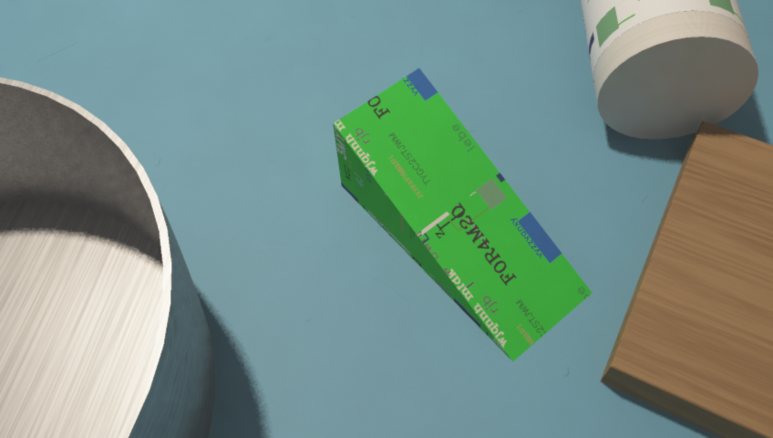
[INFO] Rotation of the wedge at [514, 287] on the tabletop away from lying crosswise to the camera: 50°
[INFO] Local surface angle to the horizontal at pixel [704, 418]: 90°
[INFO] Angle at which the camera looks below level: 58°
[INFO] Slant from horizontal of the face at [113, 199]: 86°
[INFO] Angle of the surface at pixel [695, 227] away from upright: 90°
